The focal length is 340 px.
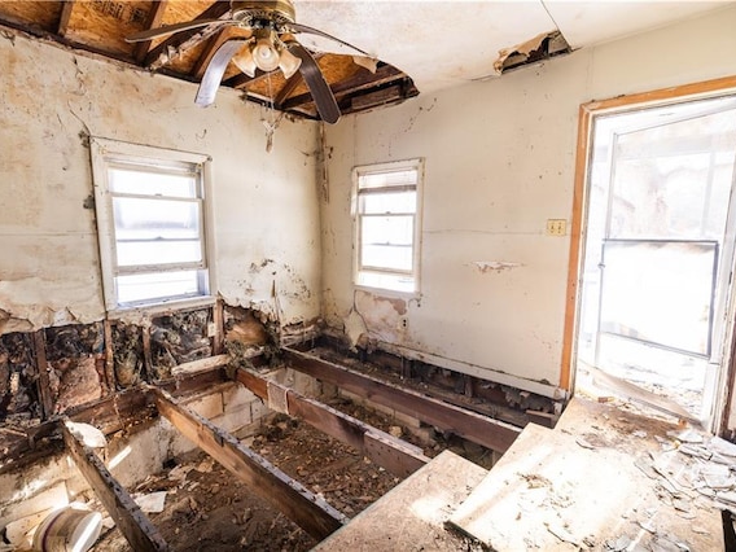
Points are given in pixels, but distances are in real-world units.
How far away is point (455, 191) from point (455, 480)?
2180mm

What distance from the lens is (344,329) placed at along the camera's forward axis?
13.4ft

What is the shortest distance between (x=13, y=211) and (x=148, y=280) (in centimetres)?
98

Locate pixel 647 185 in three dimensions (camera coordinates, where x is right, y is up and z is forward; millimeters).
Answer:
(2851, 920, 3525)

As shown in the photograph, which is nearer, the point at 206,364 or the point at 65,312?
the point at 65,312

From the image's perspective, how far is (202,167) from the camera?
3206 millimetres

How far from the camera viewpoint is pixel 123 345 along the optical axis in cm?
287

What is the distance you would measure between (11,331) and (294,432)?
2.33 meters

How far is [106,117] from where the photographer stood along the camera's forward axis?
8.58 ft

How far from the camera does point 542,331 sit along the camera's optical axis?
102 inches

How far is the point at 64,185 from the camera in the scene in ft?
8.10

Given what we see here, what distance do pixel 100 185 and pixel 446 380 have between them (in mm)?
3304

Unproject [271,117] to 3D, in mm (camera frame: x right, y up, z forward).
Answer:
(-1014, 1664, 3615)

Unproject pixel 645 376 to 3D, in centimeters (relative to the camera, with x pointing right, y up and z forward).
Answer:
(256, -93, 318)

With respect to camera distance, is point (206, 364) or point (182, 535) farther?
point (206, 364)

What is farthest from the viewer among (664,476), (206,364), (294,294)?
(294,294)

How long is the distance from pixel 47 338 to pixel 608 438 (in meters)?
3.86

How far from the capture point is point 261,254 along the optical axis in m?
3.68

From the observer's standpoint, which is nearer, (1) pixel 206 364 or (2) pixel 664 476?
(2) pixel 664 476

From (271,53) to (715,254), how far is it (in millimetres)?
3359

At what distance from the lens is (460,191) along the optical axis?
295 centimetres

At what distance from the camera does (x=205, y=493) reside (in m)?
2.64

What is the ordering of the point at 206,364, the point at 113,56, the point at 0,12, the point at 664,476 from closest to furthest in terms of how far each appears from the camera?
the point at 664,476 → the point at 0,12 → the point at 113,56 → the point at 206,364
